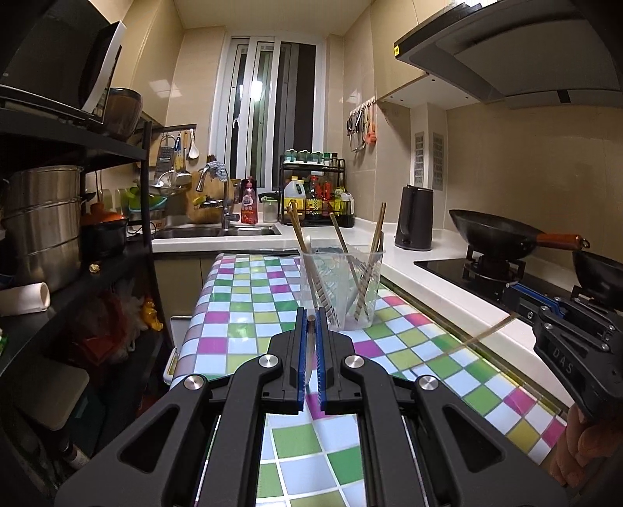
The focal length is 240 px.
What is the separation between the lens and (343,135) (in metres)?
1.467

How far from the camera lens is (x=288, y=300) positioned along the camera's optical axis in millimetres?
562

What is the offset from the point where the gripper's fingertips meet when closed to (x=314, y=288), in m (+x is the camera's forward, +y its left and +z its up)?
(0.279, -0.005, -0.025)

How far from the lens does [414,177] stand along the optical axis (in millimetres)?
1142

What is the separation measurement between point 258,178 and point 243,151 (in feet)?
0.715

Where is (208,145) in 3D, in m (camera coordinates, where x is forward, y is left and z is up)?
(1.303, 0.657, 0.686)

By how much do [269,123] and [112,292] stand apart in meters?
1.388

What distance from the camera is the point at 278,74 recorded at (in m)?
1.358

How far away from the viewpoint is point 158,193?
108.9 centimetres

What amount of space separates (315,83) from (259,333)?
5.628ft

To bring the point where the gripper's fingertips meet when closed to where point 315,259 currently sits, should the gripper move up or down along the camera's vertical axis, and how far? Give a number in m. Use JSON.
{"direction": "up", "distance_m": 0.026}

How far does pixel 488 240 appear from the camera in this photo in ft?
1.651

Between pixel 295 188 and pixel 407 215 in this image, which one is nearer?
pixel 407 215

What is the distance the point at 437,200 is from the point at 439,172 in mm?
146

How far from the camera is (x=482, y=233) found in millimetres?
505

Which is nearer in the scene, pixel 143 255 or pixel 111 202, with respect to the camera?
pixel 143 255

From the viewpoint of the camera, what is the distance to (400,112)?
1.064m

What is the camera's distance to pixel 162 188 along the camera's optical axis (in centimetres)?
108.3

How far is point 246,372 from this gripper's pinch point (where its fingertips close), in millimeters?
64

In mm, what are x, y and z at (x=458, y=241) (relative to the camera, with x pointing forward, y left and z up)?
(1017, -718, 60)

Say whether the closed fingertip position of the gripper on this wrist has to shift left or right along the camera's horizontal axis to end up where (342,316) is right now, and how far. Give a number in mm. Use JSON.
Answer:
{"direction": "right", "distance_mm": 57}

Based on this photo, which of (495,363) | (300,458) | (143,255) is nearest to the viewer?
(300,458)

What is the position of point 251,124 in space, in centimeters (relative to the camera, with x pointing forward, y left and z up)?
(143.2, 41.5, 88.5)

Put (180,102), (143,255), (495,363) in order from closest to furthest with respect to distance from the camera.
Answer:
(495,363) < (143,255) < (180,102)

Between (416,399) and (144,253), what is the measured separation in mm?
982

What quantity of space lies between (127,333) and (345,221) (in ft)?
4.070

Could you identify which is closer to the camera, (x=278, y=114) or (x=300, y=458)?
(x=300, y=458)
